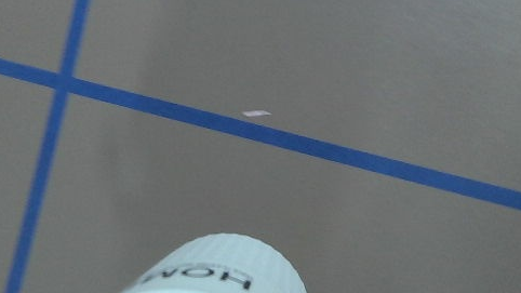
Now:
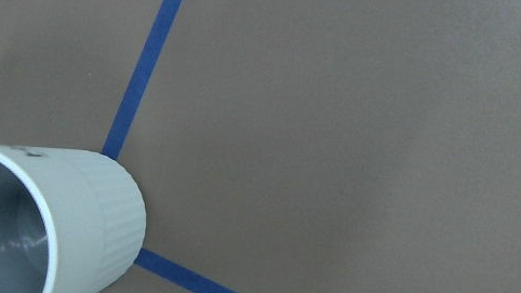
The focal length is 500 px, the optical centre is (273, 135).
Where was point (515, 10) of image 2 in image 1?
out of view
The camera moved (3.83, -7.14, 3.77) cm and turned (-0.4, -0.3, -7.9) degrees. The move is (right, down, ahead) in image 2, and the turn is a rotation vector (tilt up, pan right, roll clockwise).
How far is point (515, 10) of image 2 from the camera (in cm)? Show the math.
Match in image 1: out of view, so can't triangulate
Depth by eye: about 25.0 cm
